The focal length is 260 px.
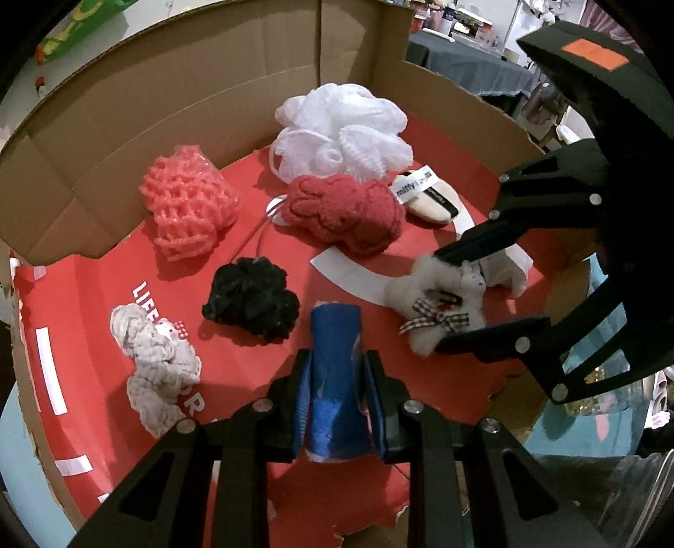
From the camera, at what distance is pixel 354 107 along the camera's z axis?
5.09 inches

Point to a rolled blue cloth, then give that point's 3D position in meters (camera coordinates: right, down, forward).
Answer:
(335,388), at (-0.001, 0.041, 0.105)

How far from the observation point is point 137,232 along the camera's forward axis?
0.153 m

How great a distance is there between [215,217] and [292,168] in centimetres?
5.9

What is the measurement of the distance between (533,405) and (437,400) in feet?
0.173

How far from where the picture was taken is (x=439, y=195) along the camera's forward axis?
0.551ft

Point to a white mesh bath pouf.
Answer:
[344,134]

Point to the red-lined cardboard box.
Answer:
(169, 84)

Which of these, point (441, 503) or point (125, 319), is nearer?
point (441, 503)

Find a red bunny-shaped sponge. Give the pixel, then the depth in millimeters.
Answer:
(346, 211), 134 millimeters

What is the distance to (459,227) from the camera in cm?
17.3

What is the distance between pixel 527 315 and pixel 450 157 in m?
0.144

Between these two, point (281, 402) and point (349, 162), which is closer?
point (281, 402)

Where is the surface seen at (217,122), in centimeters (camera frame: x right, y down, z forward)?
(-8.7, -12.3, 14.2)

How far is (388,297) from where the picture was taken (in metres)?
0.137

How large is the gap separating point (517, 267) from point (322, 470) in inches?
6.63

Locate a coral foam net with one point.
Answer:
[190,207]

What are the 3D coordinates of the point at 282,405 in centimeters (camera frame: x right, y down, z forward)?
(-1.9, 3.8, 8.0)

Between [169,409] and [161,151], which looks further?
[161,151]

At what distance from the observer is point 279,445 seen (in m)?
0.065

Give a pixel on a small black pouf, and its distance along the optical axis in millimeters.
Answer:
[253, 299], 104 millimeters

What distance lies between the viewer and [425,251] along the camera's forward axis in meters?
0.161

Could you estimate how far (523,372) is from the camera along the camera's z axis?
0.116 metres
